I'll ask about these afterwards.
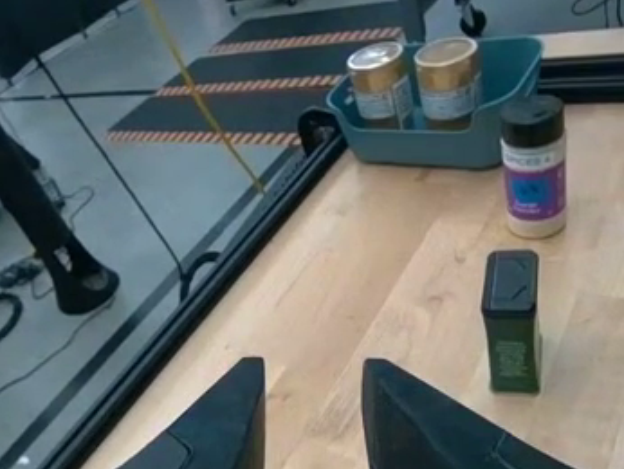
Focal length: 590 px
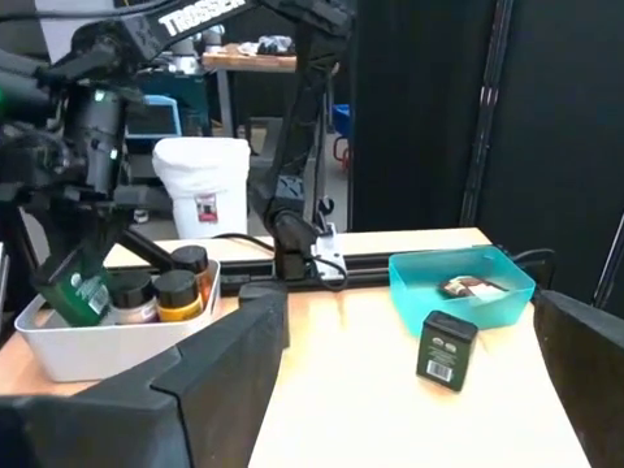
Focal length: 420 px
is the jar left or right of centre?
left

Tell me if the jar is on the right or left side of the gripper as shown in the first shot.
right

